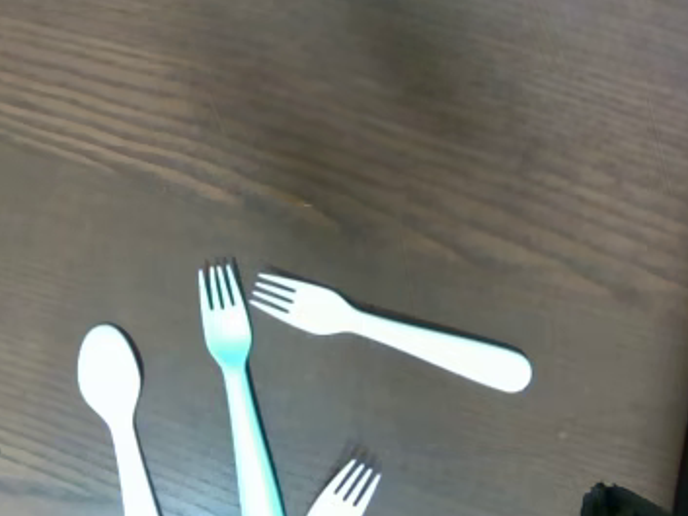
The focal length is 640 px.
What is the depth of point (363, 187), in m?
0.37
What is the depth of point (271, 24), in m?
0.39
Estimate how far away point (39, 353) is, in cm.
36.0
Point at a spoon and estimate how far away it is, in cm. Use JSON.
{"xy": [110, 380], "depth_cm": 35.5}
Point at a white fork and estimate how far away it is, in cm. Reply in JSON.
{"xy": [293, 298], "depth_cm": 36.1}
